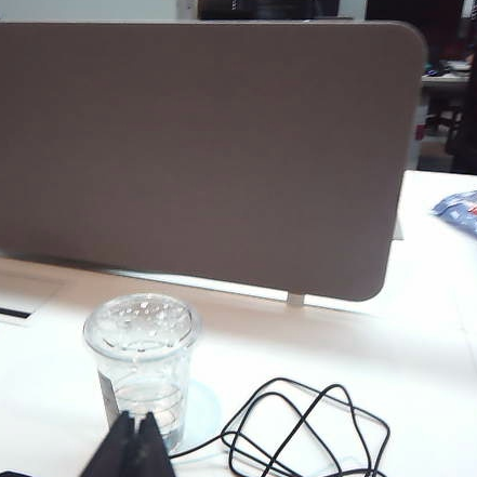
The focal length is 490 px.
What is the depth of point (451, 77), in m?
3.27
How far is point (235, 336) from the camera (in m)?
0.59
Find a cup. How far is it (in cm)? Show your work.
Location: (142, 335)
Edges: (97, 361), (189, 376)
Size in the image = √((189 − 97)² + (376 − 361)²) = 93 px
Actual size ≈ 7.6 cm
Depth = focal length × actual size ÷ size in the image = 490 × 7.6 ÷ 93 = 40.0 cm
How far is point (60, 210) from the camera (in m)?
0.69
